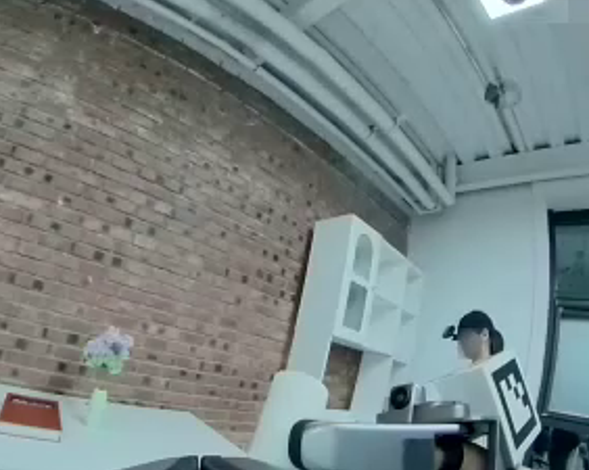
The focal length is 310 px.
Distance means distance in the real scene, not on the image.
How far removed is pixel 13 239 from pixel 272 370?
61.28 inches

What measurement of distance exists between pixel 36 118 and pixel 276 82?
53.24 inches

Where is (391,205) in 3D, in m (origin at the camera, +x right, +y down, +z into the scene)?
(0.918, -0.286, 3.121)

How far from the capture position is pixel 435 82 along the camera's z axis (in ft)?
7.751

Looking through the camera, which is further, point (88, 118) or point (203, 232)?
point (203, 232)

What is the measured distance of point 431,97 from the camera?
8.154ft

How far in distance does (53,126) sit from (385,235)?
2.636 m

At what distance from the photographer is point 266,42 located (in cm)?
173.0

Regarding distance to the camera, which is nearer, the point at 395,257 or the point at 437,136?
the point at 395,257

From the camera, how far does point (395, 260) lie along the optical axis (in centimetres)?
232.3

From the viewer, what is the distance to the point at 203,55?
1782mm

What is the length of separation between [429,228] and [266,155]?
1928 mm

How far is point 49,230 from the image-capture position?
1.034 metres

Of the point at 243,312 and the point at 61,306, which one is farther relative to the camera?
the point at 243,312

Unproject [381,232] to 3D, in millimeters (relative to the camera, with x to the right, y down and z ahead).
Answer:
(764, -28, 2897)

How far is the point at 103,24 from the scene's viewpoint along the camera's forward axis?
4.436 feet

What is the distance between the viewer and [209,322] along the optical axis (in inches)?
60.08

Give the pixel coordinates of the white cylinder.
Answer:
[283, 414]
